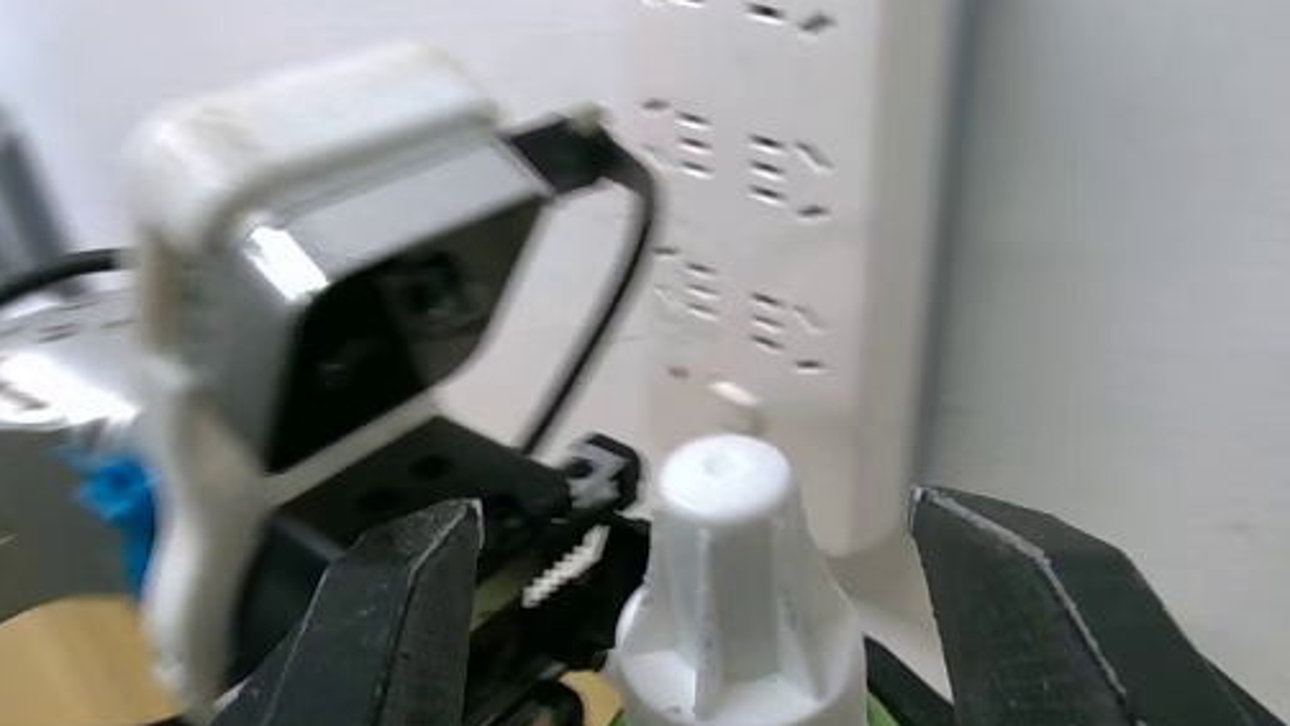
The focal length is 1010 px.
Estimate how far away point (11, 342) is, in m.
0.22
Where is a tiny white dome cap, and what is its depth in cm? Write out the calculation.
Position in the image: (742, 642)
Edges: (613, 661), (854, 621)
Size in pixels = √((854 - 613)² + (661 - 621)²) = 244 px
Physical size ≈ 2.9 cm
Distance = focal length × physical size / size in pixels = 1010 × 2.9 / 244 = 12.0 cm
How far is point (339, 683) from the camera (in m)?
0.07
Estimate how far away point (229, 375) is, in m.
0.13
